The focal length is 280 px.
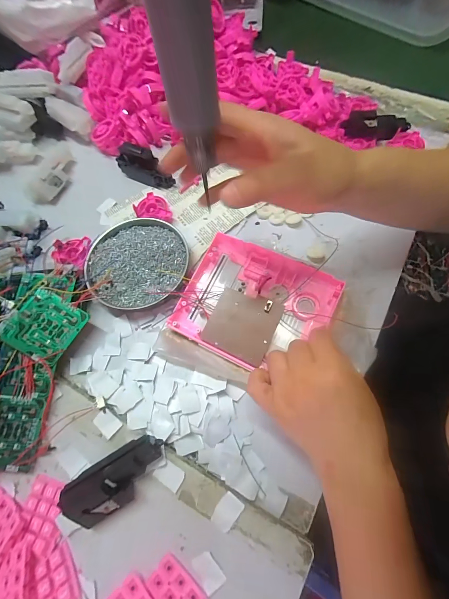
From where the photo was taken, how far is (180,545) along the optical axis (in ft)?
0.871

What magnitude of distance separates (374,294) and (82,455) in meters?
0.387

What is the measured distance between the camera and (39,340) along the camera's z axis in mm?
321

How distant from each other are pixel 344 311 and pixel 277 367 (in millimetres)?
120

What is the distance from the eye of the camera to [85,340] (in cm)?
35.7

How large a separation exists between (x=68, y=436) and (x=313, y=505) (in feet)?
0.869

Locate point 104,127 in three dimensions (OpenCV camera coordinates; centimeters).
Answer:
(-19.8, -28.6, 46.4)

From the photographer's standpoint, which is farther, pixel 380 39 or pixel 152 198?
pixel 380 39

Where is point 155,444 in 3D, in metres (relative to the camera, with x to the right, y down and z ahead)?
(-0.069, 0.144, 0.279)

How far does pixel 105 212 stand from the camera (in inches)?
16.91

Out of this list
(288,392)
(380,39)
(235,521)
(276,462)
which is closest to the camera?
(288,392)

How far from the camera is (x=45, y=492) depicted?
284 mm

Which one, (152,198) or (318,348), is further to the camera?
(152,198)

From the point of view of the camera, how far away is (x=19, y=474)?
0.970ft

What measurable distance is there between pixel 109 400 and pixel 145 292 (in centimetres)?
13.7

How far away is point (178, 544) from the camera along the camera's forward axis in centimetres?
26.6

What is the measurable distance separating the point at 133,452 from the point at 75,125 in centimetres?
50.0

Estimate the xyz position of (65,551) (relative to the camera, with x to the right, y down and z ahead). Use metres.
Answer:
(-0.151, 0.239, 0.266)

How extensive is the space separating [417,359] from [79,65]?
74.4 centimetres

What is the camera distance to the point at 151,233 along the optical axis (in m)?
0.393

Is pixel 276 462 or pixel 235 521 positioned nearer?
pixel 235 521

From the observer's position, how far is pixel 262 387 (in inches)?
9.74

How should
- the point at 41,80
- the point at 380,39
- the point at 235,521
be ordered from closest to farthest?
the point at 235,521
the point at 41,80
the point at 380,39
